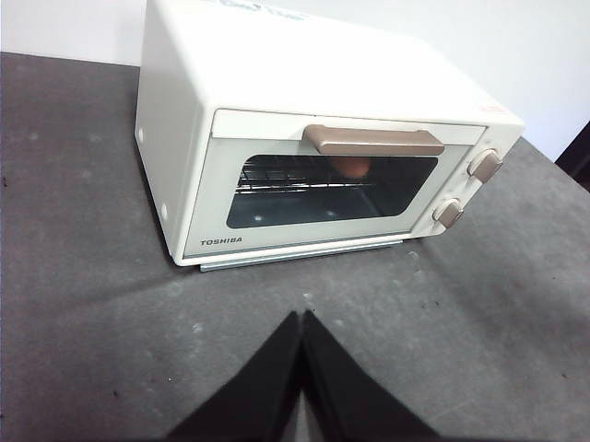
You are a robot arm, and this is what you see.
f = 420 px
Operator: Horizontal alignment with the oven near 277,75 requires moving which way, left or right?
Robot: left
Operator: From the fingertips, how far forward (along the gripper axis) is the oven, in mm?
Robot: 255
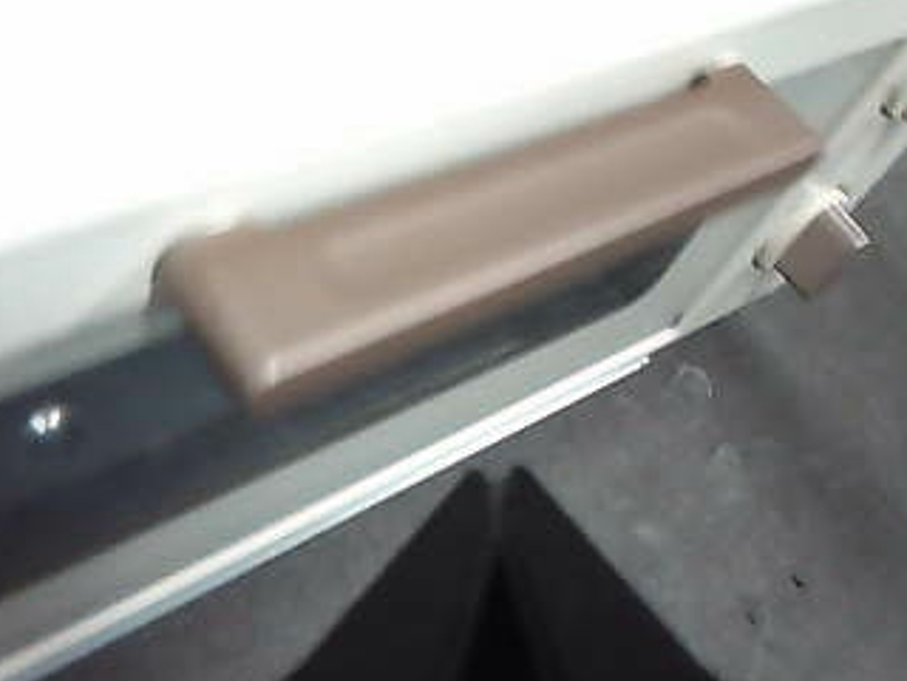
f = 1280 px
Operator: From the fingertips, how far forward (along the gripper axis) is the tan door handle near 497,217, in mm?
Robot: 96
